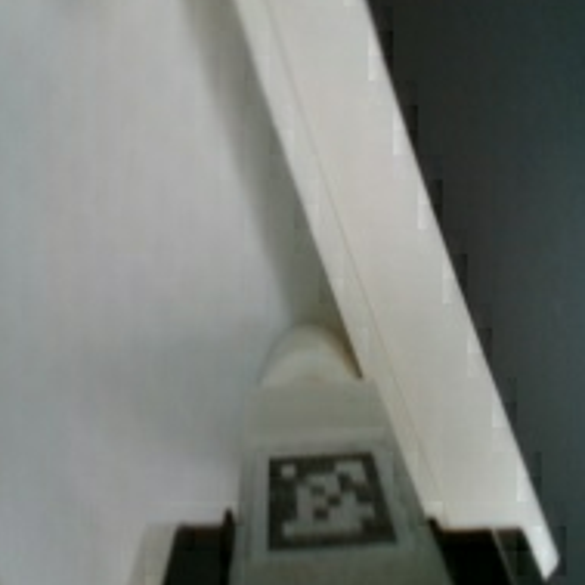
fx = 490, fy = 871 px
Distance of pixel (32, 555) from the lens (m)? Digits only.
0.157
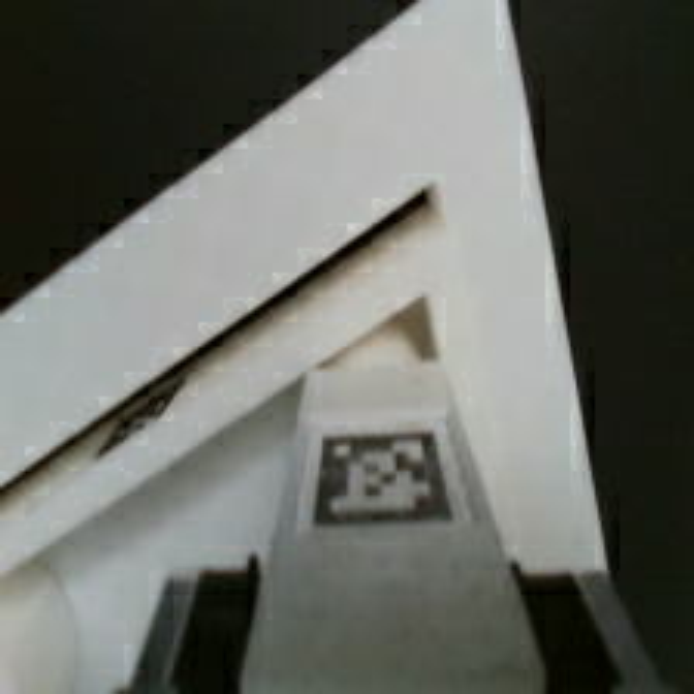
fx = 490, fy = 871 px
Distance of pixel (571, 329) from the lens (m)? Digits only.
0.133
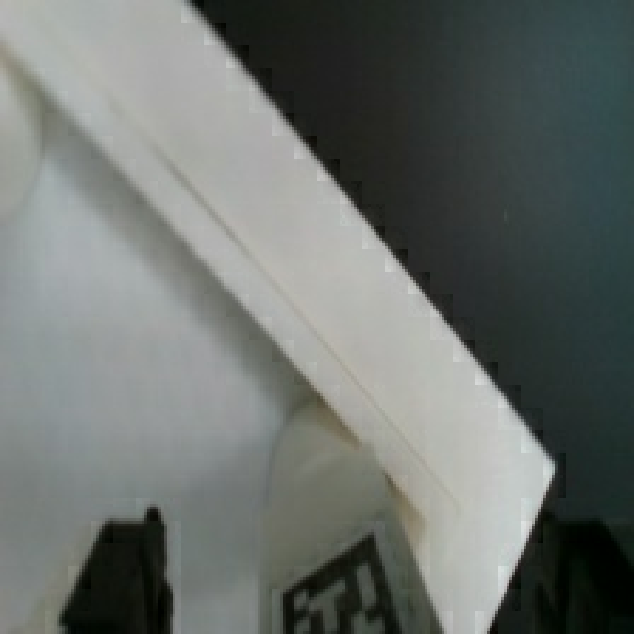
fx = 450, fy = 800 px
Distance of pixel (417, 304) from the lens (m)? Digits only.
0.115
